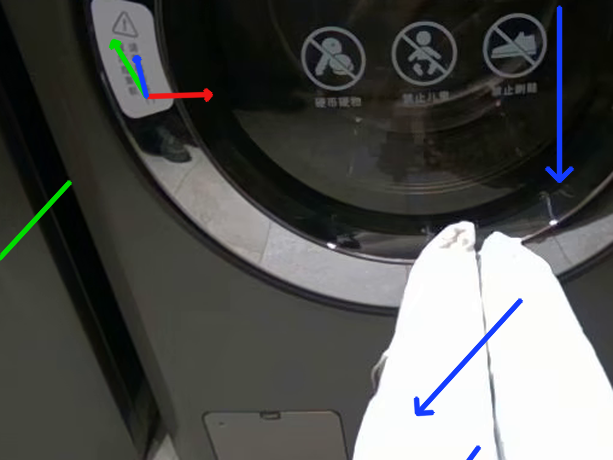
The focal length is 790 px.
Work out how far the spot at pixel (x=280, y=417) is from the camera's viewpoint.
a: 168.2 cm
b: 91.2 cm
b: 91.2 cm
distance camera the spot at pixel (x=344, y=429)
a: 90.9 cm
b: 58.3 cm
a: 90.9 cm
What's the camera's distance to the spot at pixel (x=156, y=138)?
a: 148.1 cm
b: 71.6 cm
b: 71.6 cm
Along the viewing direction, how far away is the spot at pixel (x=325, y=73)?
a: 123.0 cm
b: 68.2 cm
b: 68.2 cm
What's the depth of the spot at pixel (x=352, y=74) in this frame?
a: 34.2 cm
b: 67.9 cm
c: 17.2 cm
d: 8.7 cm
b: 67.9 cm
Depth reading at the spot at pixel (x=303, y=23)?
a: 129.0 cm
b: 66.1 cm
b: 66.1 cm
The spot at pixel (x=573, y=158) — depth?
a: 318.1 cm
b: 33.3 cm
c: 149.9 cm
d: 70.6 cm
d: 70.6 cm
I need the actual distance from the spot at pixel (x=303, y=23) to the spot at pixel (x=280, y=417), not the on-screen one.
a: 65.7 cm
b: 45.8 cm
b: 45.8 cm
